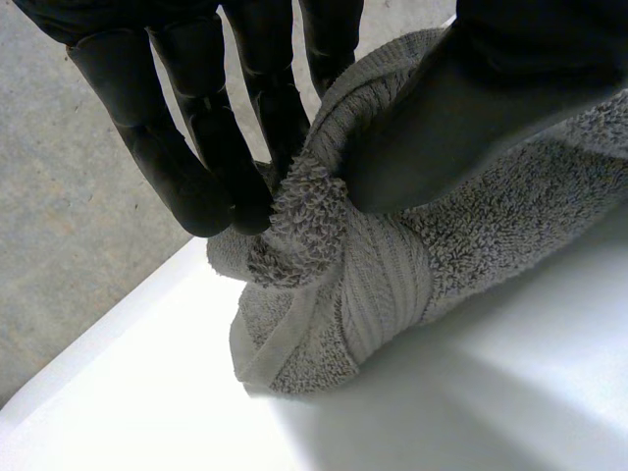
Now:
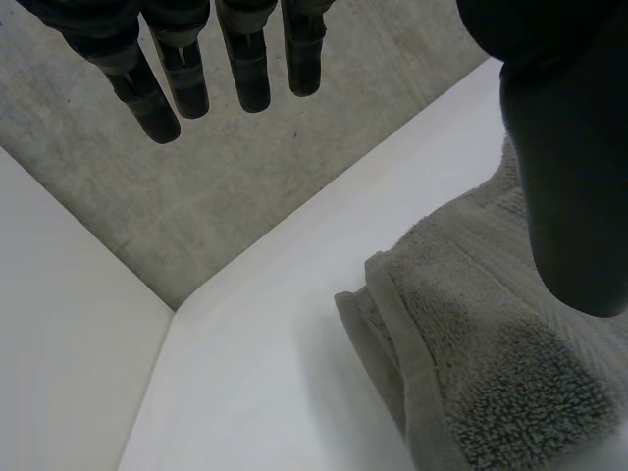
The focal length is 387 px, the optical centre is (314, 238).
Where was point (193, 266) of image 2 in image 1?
[22, 355]
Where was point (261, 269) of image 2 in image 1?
[99, 353]
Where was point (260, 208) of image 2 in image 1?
[102, 283]
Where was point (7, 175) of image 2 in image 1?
out of view
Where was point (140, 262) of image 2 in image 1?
out of view
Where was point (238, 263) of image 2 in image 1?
[78, 346]
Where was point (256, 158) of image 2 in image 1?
[93, 231]
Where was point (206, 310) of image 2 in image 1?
[32, 409]
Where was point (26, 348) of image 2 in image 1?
out of view
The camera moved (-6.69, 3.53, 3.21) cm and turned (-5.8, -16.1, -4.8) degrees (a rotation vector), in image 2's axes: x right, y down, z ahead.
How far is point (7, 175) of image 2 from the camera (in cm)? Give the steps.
In image 1: out of view, so can't triangulate
Depth ≈ 54.0 cm
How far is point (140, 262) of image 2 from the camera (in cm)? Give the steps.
In image 1: out of view, so can't triangulate
Depth ≈ 65.0 cm
